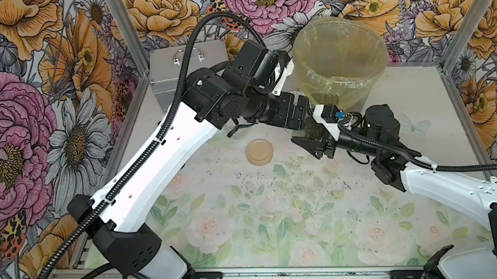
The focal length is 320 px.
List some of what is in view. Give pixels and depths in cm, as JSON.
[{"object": "loose beige lid", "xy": [259, 152], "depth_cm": 99.6}, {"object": "yellow bin liner bag", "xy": [339, 59], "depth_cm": 102.3}]
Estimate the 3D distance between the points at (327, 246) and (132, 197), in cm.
57.5
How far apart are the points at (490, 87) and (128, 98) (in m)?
1.258
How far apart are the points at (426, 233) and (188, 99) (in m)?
0.740
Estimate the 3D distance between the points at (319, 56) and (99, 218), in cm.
75.0
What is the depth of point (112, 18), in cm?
104.4
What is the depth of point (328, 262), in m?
0.796
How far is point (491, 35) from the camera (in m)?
1.022
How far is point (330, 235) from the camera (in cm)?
83.7
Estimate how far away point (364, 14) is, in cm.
110.4
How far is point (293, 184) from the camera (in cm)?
92.5
